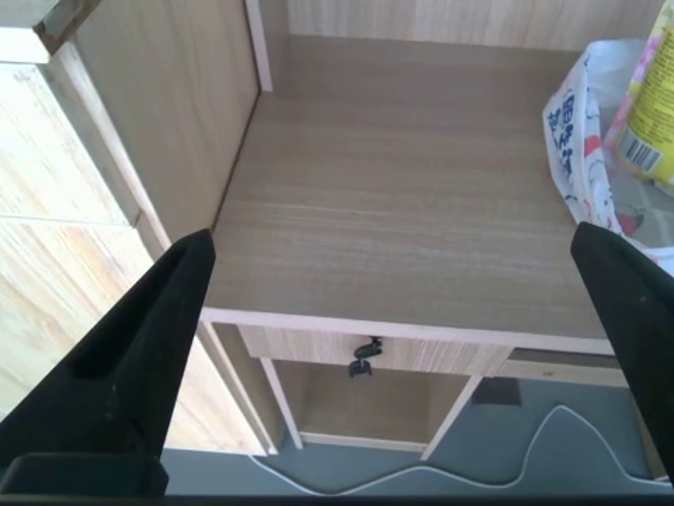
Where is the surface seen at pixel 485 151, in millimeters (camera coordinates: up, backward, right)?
(119, -542, 176)

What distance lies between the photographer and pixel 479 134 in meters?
0.560

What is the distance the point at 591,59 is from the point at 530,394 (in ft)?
2.702

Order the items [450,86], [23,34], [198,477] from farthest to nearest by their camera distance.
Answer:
[198,477] → [450,86] → [23,34]

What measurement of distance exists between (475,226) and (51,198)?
1.220 ft

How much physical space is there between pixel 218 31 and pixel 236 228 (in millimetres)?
187

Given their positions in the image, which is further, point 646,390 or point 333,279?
point 333,279

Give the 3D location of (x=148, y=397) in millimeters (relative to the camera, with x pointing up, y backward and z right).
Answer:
(-28, -91, -37)

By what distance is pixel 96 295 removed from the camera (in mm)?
433

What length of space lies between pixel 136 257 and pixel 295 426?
0.576m

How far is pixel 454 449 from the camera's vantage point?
1004mm

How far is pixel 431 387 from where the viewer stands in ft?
2.943

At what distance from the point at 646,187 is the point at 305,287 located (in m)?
0.391

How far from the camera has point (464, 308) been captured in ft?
1.378

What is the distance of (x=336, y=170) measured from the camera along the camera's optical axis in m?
0.522

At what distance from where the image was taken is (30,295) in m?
0.446

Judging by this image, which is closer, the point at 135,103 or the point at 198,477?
the point at 135,103

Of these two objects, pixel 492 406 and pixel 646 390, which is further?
pixel 492 406

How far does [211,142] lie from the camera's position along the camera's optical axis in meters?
0.455

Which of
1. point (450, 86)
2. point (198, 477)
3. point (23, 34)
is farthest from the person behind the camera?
point (198, 477)

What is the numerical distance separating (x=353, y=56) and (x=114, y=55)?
43.3 cm

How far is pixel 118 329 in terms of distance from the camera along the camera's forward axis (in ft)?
0.305

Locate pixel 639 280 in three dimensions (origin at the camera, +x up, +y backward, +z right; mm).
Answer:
(-6, -100, 67)
